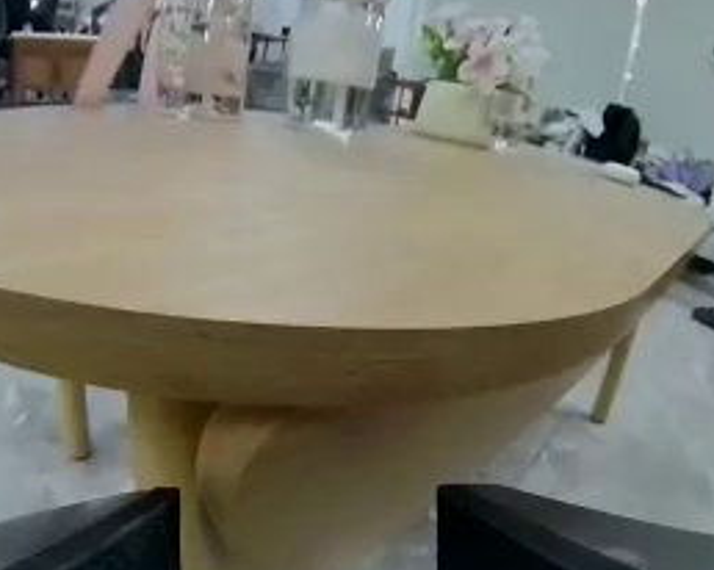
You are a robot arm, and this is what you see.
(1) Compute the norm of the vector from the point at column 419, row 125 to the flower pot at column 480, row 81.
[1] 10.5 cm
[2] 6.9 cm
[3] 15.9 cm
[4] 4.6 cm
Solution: [1] 10.5 cm
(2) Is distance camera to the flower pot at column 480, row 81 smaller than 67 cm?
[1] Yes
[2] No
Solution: [1] Yes
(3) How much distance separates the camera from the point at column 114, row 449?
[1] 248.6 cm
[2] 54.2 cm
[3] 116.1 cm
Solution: [2] 54.2 cm
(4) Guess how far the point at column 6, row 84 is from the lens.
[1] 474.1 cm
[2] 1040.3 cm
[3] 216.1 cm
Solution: [3] 216.1 cm
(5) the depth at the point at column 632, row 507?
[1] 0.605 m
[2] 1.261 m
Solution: [1] 0.605 m
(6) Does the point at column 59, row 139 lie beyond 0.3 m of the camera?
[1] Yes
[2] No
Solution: [2] No
